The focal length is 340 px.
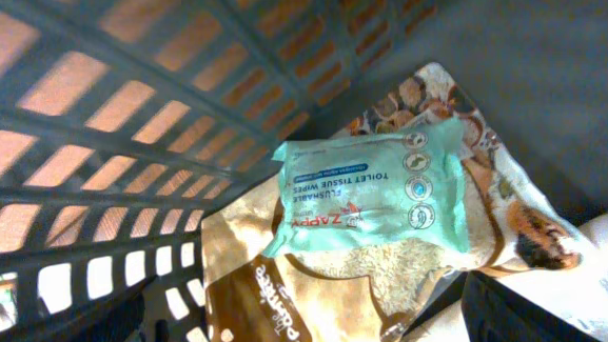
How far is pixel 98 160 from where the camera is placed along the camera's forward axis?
0.487 ft

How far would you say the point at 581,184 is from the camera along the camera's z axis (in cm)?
20.6

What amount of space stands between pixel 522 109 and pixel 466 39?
6.1 cm

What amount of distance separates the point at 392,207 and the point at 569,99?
144mm

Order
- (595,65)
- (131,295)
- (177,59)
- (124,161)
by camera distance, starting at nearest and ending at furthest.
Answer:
1. (131,295)
2. (177,59)
3. (124,161)
4. (595,65)

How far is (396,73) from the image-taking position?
0.238 meters

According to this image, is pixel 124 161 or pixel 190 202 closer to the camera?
pixel 124 161

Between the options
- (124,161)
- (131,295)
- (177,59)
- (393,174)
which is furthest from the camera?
(393,174)

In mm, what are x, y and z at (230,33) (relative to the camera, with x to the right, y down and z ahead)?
(-29, -54, 136)

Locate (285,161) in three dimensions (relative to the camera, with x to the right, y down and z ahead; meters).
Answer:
(-0.013, -0.006, 0.234)

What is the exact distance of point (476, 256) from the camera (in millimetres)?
172

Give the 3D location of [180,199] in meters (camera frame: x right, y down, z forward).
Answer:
(-0.078, 0.018, 0.220)

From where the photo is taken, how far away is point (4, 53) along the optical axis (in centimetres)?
9.4

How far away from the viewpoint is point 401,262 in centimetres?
20.0

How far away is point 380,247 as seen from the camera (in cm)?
21.2

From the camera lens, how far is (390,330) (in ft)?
0.615

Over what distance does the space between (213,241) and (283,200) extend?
0.065m

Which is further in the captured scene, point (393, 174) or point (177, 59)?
point (393, 174)

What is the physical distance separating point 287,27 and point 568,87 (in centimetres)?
18.9

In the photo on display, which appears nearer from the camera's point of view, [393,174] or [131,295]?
[131,295]

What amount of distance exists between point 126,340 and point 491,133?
211 millimetres

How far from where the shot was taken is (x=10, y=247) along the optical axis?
0.144 metres

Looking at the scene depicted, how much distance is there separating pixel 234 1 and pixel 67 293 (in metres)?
0.155
